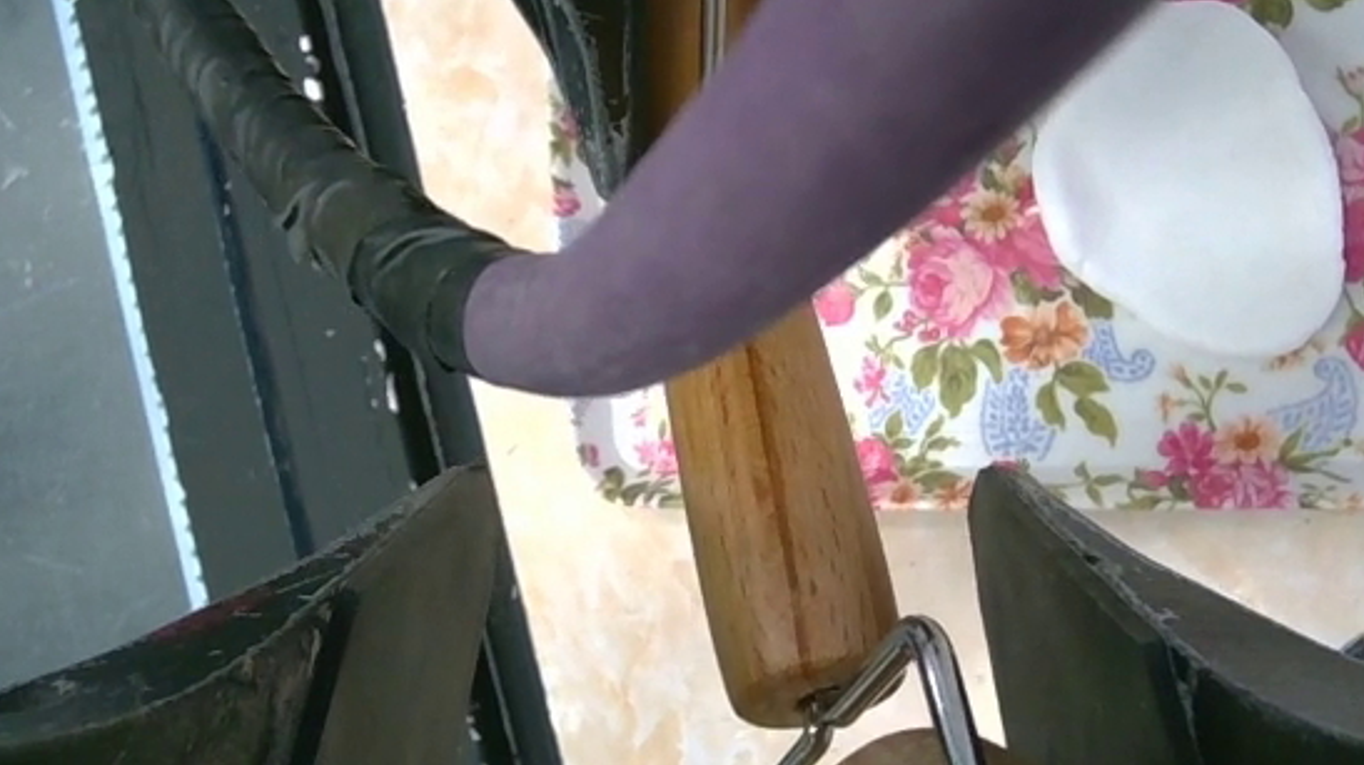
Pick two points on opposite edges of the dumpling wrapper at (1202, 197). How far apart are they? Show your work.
Real size ≈ 7.5 cm
Edges: (1104, 296), (1305, 95)
Size in the image = sqrt((1305 - 1104)^2 + (296 - 95)^2) = 284 px
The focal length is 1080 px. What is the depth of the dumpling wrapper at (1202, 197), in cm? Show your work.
Depth = focal length * real size / size in the image = 1080 * 7.5 / 284 = 28.5 cm
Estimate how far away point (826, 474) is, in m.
0.14
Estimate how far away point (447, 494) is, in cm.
12.9
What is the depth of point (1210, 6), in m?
0.30
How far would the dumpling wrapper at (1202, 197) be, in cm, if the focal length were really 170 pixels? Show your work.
Depth = focal length * real size / size in the image = 170 * 7.5 / 284 = 4.5 cm
